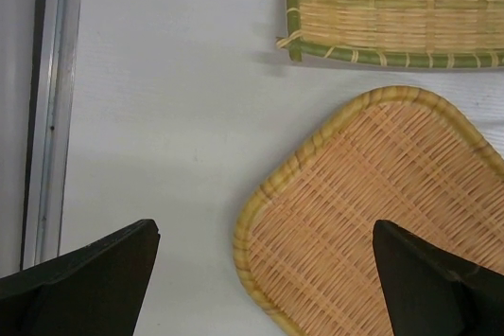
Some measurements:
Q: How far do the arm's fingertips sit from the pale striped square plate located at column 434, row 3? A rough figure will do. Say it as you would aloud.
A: twenty-two centimetres
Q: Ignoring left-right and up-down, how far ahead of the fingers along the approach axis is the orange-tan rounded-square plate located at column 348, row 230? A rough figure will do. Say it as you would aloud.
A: seven centimetres
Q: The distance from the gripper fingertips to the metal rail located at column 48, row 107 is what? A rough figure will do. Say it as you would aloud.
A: twenty-nine centimetres
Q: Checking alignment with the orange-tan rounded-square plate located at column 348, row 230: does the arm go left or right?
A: right
